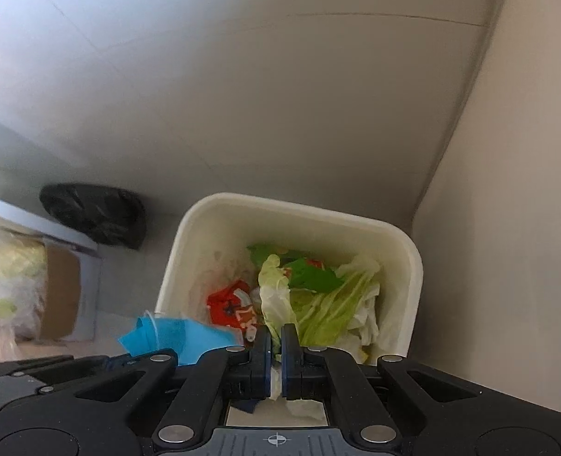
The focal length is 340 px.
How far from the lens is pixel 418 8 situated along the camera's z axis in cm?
19.8

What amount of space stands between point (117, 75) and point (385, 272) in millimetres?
351

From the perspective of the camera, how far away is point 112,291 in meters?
0.850

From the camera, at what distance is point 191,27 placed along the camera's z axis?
0.246m

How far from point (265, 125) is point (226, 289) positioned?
0.642 feet

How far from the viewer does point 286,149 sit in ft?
1.461

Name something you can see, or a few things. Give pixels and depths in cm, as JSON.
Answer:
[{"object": "red wrapper", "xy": [231, 305], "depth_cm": 36.7}]

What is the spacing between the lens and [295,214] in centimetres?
31.0

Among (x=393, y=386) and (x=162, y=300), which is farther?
(x=162, y=300)

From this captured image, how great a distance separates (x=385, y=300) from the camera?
359 millimetres

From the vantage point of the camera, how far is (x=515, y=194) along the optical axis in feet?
0.627

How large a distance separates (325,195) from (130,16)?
0.425 meters

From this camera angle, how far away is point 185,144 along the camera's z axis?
459mm

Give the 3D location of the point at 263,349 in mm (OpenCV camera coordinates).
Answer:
(-6, 39, 108)

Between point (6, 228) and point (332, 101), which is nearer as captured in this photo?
point (332, 101)

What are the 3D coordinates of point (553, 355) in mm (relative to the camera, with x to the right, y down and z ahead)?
(136, 60, 122)

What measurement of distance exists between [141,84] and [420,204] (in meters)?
0.441

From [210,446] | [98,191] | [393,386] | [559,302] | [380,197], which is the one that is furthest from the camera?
[98,191]
